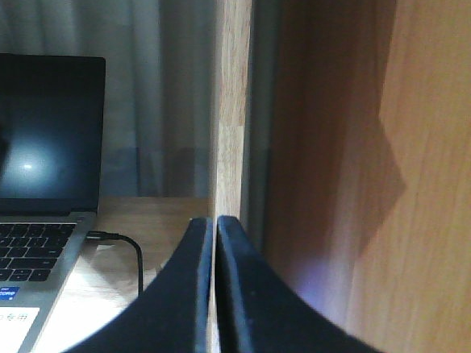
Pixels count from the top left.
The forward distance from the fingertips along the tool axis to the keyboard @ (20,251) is 10.4 inches.
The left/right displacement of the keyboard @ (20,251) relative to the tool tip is 8.0 inches to the left.
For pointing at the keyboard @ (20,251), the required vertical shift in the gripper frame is down.
